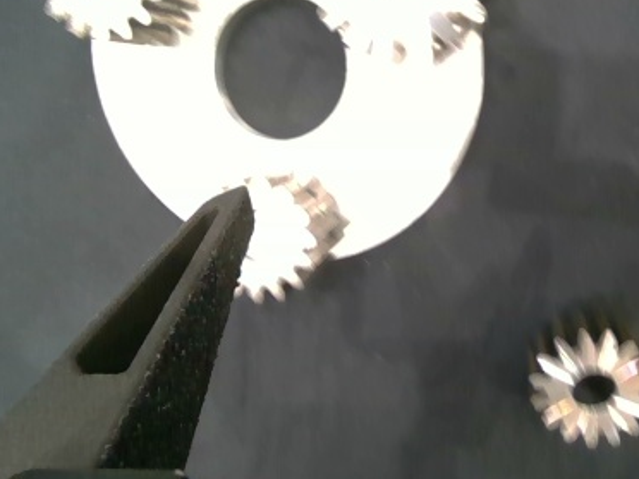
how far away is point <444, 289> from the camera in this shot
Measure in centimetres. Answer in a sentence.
The distance from the camera to point <444, 289> is 20.8 centimetres.
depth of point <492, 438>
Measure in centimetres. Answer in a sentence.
From the viewpoint of this photo, point <492, 438> is 21.9 centimetres away.
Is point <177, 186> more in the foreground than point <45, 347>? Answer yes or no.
Yes.
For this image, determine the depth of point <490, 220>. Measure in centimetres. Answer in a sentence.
The depth of point <490, 220> is 19.5 centimetres.
